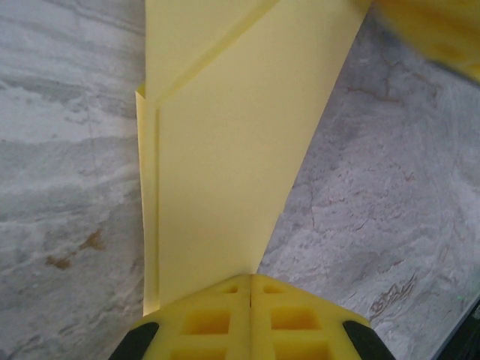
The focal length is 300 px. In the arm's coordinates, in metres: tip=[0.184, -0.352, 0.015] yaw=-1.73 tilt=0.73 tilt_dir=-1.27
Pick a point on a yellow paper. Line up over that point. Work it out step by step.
Yellow paper: at (227, 127)
Going straight down, the gripper lands at: (244, 288)
Gap right in the picture ≈ -0.009 m
Gap up in the picture ≈ 0.051 m
Picture right, in the arm's axes = (cos(yaw), sin(yaw)) = (cos(-1.73), sin(-1.73)) = (-0.159, -0.987)
Picture up, in the arm's axes = (-sin(yaw), cos(yaw)) = (0.987, -0.159)
Move = gap right × picture right + gap up × picture up = -0.009 × (-0.159, -0.987) + 0.051 × (0.987, -0.159) = (0.052, 0.001) m
New position = tip + move = (0.184, -0.352) + (0.052, 0.001) = (0.236, -0.351) m
Length of the move = √(0.052² + 0.001²) = 0.052 m
Already lined up (within 0.02 m)? 0.052 ≥ 0.02, so no
